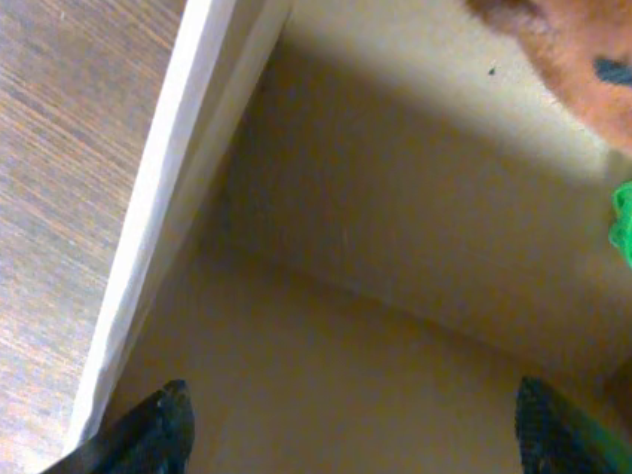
Would you say point (64, 416) sits under 49 centimeters away from the camera? (Y/N)
Y
Is point (562, 116) nearer to the camera than point (76, 286), or the other way round?
Point (562, 116)
Is point (78, 387) nearer the camera than point (116, 34), or is it the reverse?
Point (116, 34)
